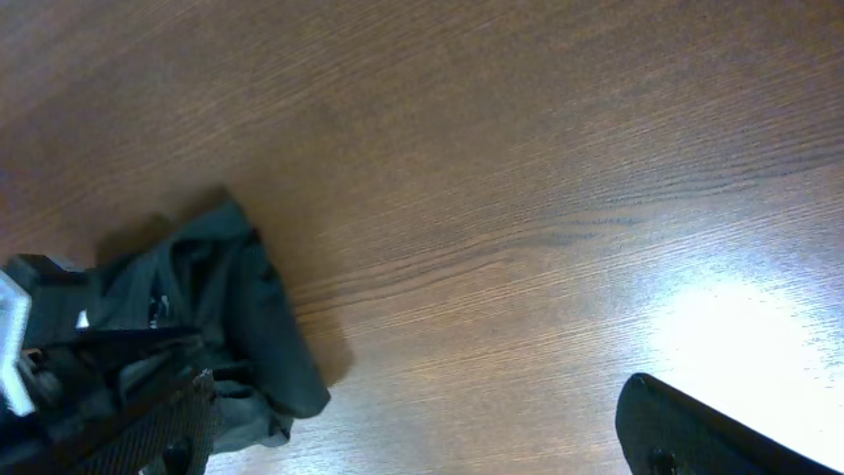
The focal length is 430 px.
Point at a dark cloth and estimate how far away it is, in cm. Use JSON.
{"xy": [203, 284], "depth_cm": 36.1}
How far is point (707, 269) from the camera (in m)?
0.311
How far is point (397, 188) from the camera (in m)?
0.343
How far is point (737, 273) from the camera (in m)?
0.307
